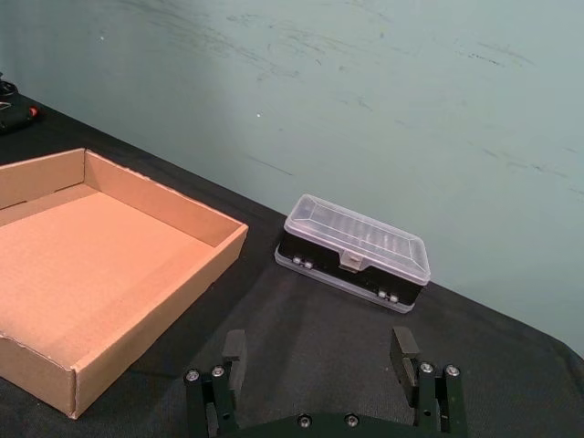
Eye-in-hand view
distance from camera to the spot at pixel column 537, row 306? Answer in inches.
26.5 inches.

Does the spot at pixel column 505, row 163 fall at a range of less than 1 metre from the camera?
Yes.

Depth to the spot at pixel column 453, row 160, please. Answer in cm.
63.2 centimetres.

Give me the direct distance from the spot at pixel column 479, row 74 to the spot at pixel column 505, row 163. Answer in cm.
15.5 centimetres.

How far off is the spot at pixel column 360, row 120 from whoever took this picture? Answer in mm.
663 millimetres.

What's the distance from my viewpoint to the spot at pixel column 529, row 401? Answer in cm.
32.9 centimetres.

